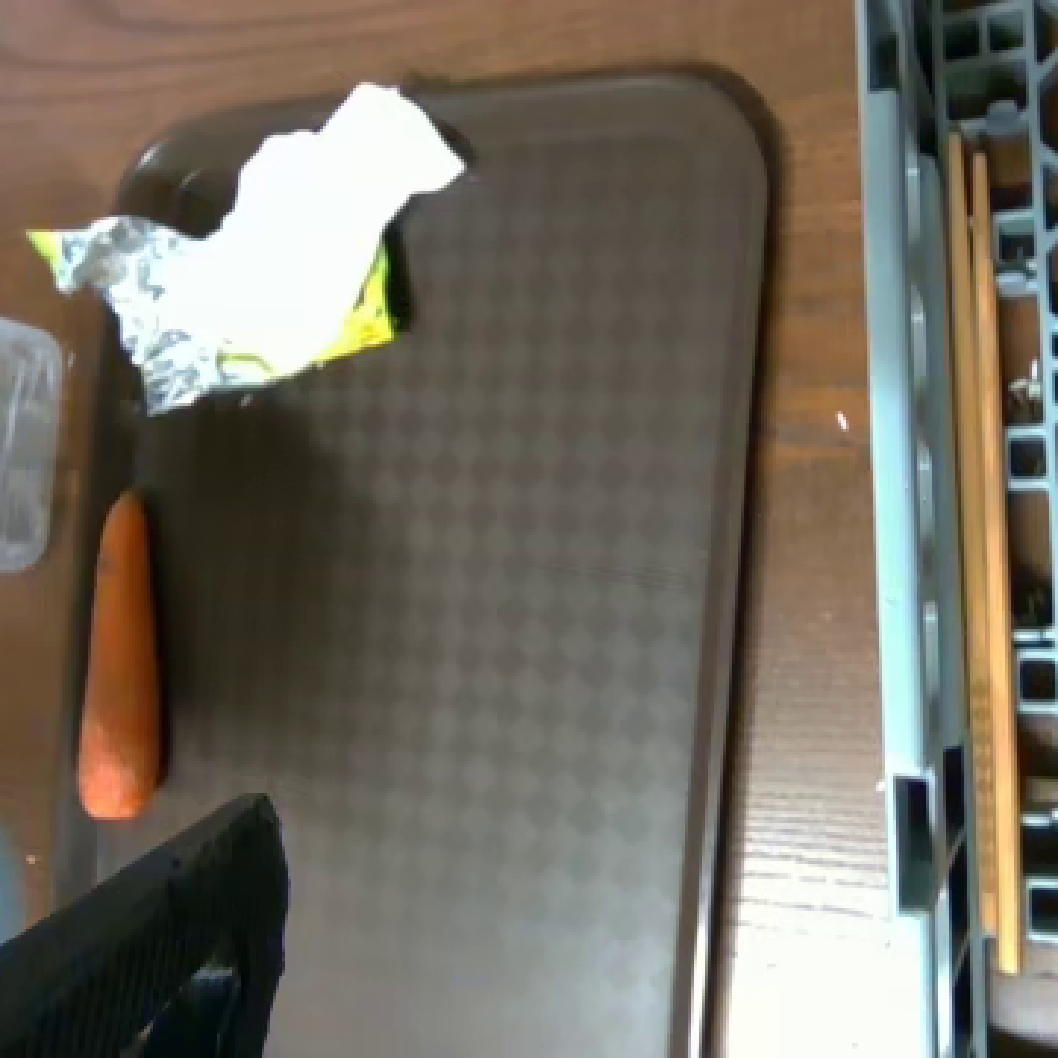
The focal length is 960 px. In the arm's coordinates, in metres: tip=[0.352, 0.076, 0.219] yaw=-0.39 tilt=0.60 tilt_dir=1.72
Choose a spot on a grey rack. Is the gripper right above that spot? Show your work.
Grey rack: pixel (968, 69)
Spot straight below the gripper: (868, 721)
Gap right in the picture: about 0.022 m
Gap up in the picture: about 0.194 m
Picture right, in the arm's axes = (cos(yaw), sin(yaw)) = (cos(-0.39), sin(-0.39)) = (0.925, -0.380)
Picture up, in the arm's axes = (-sin(yaw), cos(yaw)) = (0.380, 0.925)
Move = gap right * picture right + gap up * picture up = 0.022 * (0.925, -0.380) + 0.194 * (0.380, 0.925) = (0.094, 0.171) m
Goal = tip + move = (0.352, 0.076) + (0.094, 0.171) = (0.446, 0.247) m
Length of the move = sqrt(0.094^2 + 0.171^2) = 0.195 m
Lined up (within 0.02 m)? 0.195 >= 0.02, so no
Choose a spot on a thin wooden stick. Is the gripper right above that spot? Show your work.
Thin wooden stick: pixel (1009, 812)
Spot straight below the gripper: (868, 721)
Gap right in the picture: about 0.029 m
Gap up in the picture: about -0.033 m
Picture right, in the arm's axes = (cos(yaw), sin(yaw)) = (cos(-0.39), sin(-0.39)) = (0.925, -0.380)
Picture up, in the arm's axes = (-sin(yaw), cos(yaw)) = (0.380, 0.925)
Move = gap right * picture right + gap up * picture up = 0.029 * (0.925, -0.380) + (-0.033) * (0.380, 0.925) = (0.014, -0.042) m
Goal = tip + move = (0.352, 0.076) + (0.014, -0.042) = (0.366, 0.034) m
Length of the move = sqrt(0.014^2 + (-0.042)^2) = 0.044 m
Lined up (within 0.02 m)? 0.044 >= 0.02, so no
